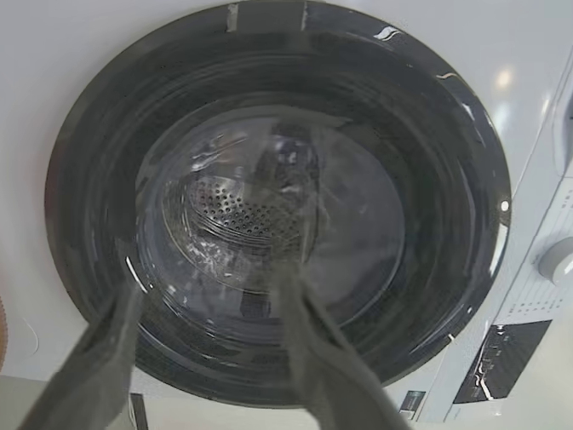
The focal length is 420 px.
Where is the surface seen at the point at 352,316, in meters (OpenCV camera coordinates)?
(0.080, 0.124, 0.525)

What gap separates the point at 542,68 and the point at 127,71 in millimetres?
361

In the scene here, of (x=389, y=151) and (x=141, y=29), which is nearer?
(x=141, y=29)

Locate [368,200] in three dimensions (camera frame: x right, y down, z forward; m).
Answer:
(0.085, -0.015, 0.468)

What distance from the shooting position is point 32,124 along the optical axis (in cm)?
40.7

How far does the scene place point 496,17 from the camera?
37.2 cm

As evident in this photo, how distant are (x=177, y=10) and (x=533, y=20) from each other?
0.295 meters

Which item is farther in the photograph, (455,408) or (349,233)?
(455,408)

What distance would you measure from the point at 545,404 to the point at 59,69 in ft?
3.409

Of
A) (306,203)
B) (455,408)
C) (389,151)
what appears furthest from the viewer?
(455,408)

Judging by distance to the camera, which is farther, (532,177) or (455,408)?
(455,408)

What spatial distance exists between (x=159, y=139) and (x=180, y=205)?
0.095m

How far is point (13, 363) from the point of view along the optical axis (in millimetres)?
608

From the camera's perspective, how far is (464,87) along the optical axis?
0.378 metres

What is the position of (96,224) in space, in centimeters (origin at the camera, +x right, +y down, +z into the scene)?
(-21.3, 1.0, 44.4)

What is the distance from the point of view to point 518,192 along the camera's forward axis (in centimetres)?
45.7

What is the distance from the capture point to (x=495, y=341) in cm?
56.1

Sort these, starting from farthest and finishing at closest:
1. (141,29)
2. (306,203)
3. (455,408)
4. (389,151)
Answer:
(455,408)
(306,203)
(389,151)
(141,29)

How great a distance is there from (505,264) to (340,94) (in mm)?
277

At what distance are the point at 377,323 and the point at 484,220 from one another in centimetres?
16.9

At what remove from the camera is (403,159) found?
421 millimetres

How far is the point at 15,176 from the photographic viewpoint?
1.438ft

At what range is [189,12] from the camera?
35.7cm
